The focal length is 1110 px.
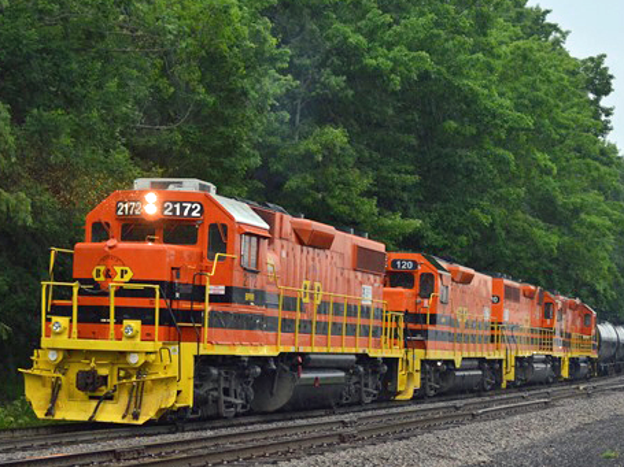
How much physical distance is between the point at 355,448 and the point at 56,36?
11.8 metres

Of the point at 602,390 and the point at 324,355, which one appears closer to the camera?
the point at 324,355

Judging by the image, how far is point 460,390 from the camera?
111 ft

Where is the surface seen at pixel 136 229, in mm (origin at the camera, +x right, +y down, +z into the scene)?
(-2958, -68, 18886)

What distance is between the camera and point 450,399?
102 ft

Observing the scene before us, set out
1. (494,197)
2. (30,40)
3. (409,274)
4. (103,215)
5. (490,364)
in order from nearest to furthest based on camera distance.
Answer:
(103,215)
(30,40)
(409,274)
(490,364)
(494,197)

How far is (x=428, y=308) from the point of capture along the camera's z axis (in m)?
28.4

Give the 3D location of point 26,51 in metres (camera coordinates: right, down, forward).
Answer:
(-5.70, -3.65, 22.58)

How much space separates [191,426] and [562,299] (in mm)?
29580

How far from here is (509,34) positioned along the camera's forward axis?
5265 cm

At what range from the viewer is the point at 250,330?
19241 mm

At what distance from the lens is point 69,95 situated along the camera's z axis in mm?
23838

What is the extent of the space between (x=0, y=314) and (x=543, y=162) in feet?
102

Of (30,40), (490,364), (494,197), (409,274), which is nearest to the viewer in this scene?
(30,40)

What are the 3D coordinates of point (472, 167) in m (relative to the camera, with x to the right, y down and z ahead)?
(6.09, -2.50, 42.05)

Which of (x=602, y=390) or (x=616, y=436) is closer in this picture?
(x=616, y=436)

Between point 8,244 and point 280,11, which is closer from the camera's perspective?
point 8,244

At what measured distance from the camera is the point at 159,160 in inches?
1171

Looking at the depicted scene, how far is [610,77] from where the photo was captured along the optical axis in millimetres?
72110

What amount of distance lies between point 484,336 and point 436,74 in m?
10.6

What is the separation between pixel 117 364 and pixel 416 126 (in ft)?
84.8

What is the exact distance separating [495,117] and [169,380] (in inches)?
1061

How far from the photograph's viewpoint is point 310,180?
111 feet
